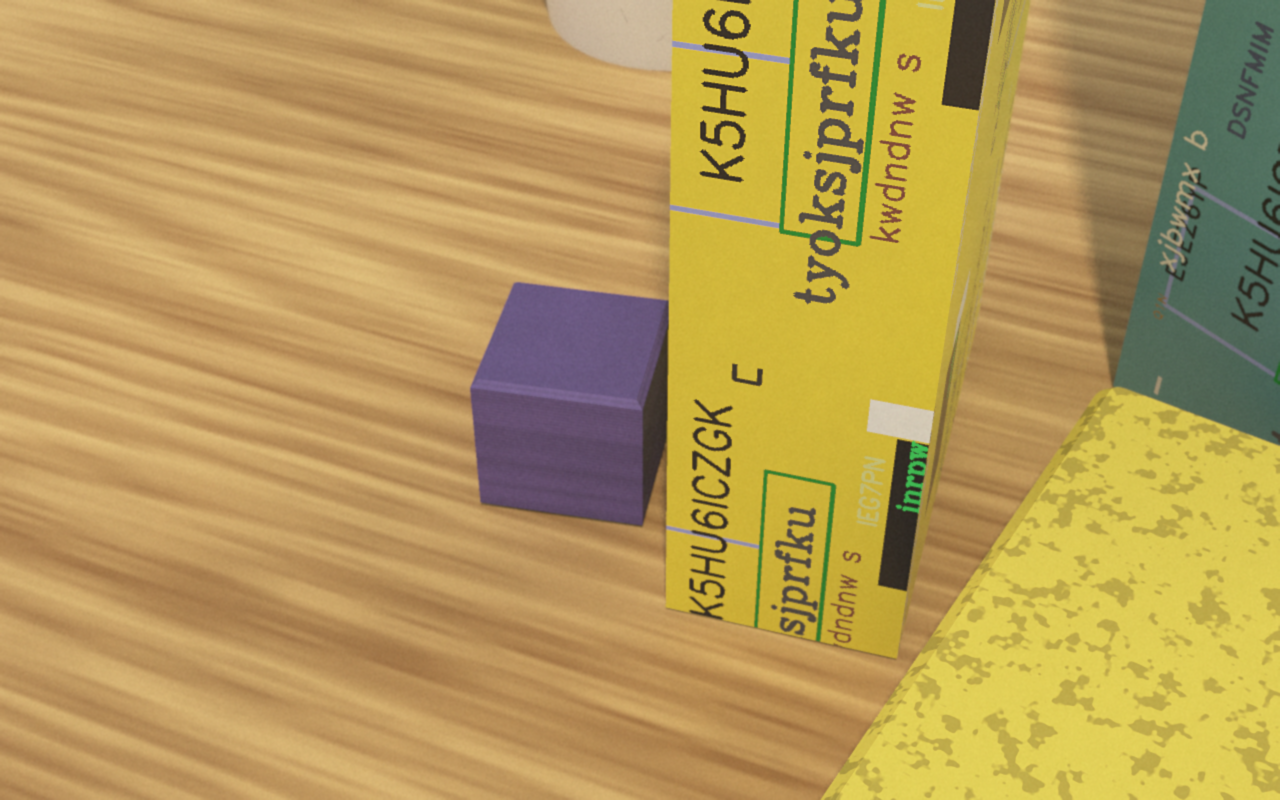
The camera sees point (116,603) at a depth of 26.7 cm.
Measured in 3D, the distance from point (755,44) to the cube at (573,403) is 8.2 cm.
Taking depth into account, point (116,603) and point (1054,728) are 14.6 cm apart.
